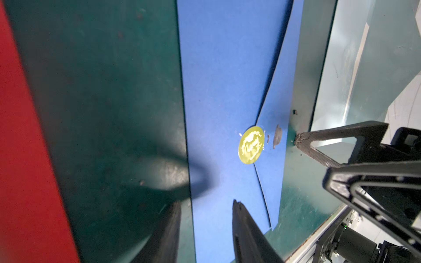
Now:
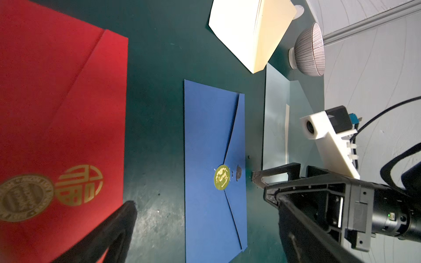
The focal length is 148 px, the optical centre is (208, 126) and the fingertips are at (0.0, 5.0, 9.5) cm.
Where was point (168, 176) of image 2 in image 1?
[158, 150]
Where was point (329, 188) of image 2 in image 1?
out of view
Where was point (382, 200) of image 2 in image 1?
out of view
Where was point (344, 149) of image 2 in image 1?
out of view
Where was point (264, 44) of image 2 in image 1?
out of view
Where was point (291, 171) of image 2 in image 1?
[366, 135]
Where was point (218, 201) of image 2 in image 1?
[244, 179]
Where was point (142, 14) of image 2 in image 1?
out of view
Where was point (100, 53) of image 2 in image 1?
out of view
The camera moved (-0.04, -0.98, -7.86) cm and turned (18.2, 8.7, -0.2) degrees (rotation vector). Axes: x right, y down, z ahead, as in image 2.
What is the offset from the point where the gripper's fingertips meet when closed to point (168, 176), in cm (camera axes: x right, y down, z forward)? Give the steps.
Same point in image 1: (158, 150)
Lens distortion: small
Corrected for the turn = (158, 150) rotated by (-18.2, -8.7, 0.2) degrees = (123, 206)
Parallax in x = 123 - 168 = -45 px
Pixels from centre = 123 - 208 = -85 px
Depth = (focal length * move right - pixels from centre * move ahead) / parallax = (148 * (-0.04) - (-85) * (-7.86)) / (-45) = (-5.92 - 668.1) / (-45) = -674.02 / (-45) = 15.0 cm
Right of the camera ≈ -4.0 cm
Down from the camera ≈ 4.7 cm
From the fingertips = (right, down, depth) - fingertips = (-4.0, 4.7, 15.0) - (0.0, 5.0, 9.5) = (-4.0, -0.3, 5.5) cm
Between the fingers? no
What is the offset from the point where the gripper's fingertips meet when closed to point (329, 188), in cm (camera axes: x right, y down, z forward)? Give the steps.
Same point in image 1: out of view, so can't triangulate
Depth ≈ 15.8 cm
Right of the camera ≈ 13.0 cm
Down from the camera ≈ 6.3 cm
From the fingertips = (right, down, depth) - fingertips = (13.0, 6.3, 15.8) - (0.0, 5.0, 9.5) = (13.0, 1.3, 6.3) cm
Between the fingers? no
